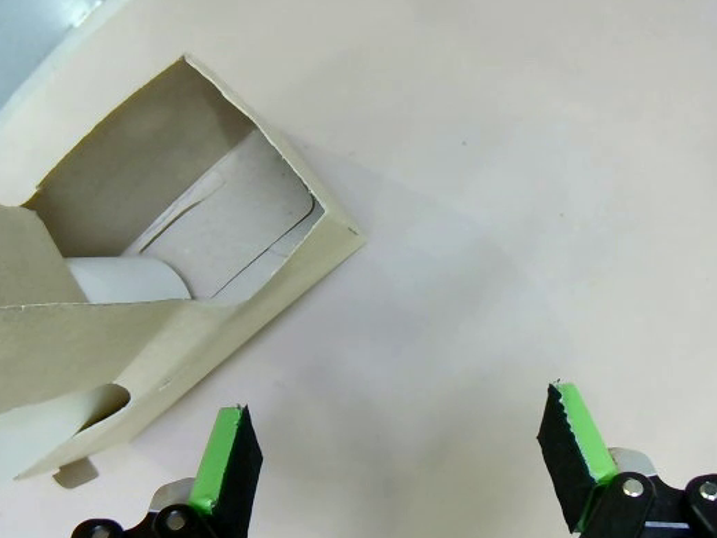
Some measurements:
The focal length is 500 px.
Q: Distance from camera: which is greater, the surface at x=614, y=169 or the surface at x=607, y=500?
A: the surface at x=614, y=169
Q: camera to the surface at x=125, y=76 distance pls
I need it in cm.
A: 27.4 cm
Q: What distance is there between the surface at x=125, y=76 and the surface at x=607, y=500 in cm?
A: 31.9 cm
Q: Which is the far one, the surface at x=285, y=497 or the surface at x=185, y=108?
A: the surface at x=285, y=497
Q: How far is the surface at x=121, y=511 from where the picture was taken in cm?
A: 25.1 cm
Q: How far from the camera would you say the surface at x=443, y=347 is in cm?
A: 23.1 cm
